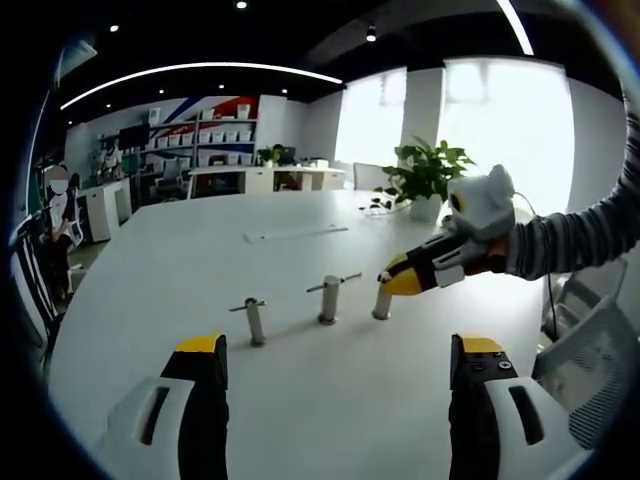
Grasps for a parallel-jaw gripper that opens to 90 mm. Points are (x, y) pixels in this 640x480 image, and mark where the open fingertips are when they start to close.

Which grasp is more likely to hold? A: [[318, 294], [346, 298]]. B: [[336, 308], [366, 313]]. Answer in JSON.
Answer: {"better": "A", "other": "finger_hits_object"}

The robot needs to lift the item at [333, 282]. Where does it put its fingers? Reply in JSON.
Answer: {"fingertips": [[297, 294], [355, 303]]}

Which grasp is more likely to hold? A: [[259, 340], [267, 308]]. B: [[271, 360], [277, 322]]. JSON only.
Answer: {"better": "A", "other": "finger_hits_object"}

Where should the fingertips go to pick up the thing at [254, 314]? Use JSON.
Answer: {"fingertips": [[228, 323], [276, 321]]}

